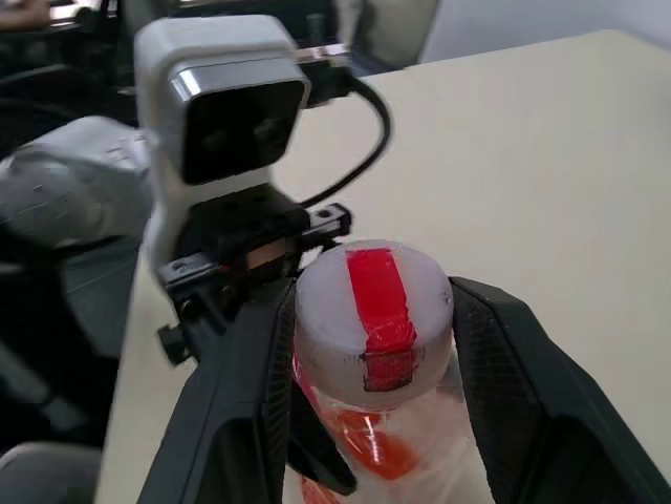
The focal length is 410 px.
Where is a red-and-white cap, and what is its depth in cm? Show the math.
Pixel: (373, 299)
Edge pixels: (371, 409), (376, 241)
Size in pixels = √((376 − 371)² + (409 − 241)²) = 168 px
Physical size ≈ 4.1 cm
Distance from the camera = focal length × physical size ÷ size in pixels = 410 × 4.1 ÷ 168 = 10.0 cm
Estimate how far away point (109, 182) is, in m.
0.22
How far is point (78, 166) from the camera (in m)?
0.21
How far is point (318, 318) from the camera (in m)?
0.09
